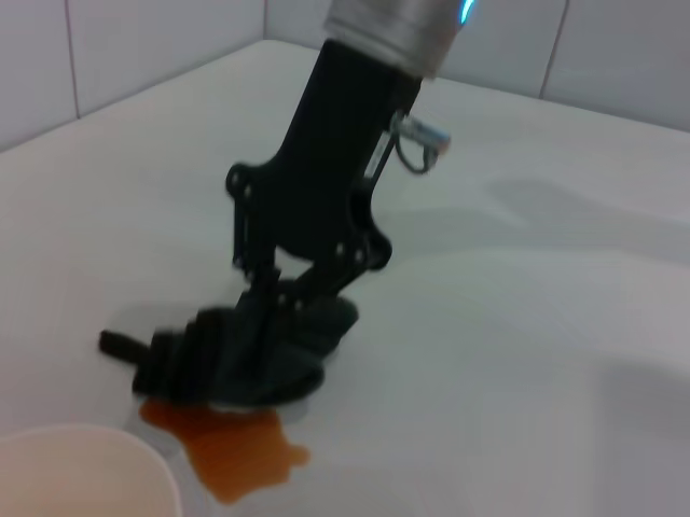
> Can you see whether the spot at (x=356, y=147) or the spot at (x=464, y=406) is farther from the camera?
Of the spot at (x=356, y=147) and the spot at (x=464, y=406), the one with the larger depth is the spot at (x=464, y=406).
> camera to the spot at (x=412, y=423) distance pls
The camera sees the spot at (x=412, y=423) at a depth of 35.3 cm.
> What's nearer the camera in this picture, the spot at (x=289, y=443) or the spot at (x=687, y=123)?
From the camera's viewpoint, the closer of the spot at (x=289, y=443) and the spot at (x=687, y=123) is the spot at (x=289, y=443).
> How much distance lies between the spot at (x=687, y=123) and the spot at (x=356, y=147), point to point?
A string stretched from the spot at (x=687, y=123) to the spot at (x=356, y=147) would measure 68.2 cm.
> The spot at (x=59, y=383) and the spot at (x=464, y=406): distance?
The segment joining the spot at (x=59, y=383) and the spot at (x=464, y=406) has a length of 21.8 cm.
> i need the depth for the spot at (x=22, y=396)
Relative to the camera, the spot at (x=22, y=396) sits at a depth of 33.6 cm.
